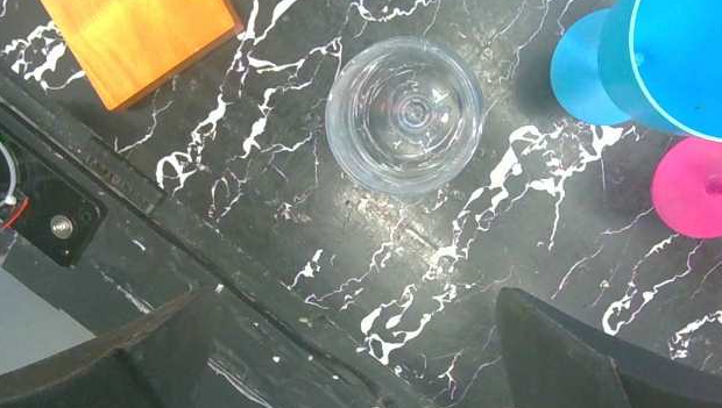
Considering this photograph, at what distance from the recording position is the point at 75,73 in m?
0.401

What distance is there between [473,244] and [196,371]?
0.278 meters

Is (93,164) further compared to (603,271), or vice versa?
(93,164)

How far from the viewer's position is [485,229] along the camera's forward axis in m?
0.374

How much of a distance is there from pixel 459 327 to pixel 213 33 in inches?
11.11

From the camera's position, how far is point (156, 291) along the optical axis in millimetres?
429

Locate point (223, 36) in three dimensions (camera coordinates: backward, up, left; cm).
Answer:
(-36.1, 11.7, 9.7)

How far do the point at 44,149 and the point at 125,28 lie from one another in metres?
0.136

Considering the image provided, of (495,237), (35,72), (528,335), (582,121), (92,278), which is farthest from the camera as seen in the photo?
(92,278)

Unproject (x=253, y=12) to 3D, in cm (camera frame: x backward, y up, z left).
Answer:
(-37.0, 13.7, 7.7)

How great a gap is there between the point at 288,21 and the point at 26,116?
0.785 ft

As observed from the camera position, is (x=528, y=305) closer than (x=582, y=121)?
Yes

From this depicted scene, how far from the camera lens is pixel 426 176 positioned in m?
0.199

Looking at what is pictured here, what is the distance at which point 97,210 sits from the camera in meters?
0.416

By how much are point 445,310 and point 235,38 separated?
25.8 cm

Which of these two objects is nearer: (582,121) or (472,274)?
(582,121)

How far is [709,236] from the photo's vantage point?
34.7 cm

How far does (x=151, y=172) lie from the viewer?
0.406 m

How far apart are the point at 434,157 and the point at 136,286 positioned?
335mm

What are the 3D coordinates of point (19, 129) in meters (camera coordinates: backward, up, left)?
(-0.420, 0.061, 0.284)

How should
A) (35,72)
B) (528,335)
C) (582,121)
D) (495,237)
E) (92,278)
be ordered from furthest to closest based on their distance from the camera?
(92,278) > (35,72) > (495,237) > (582,121) > (528,335)

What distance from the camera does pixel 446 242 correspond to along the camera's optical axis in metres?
0.380

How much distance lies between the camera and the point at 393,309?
0.397m
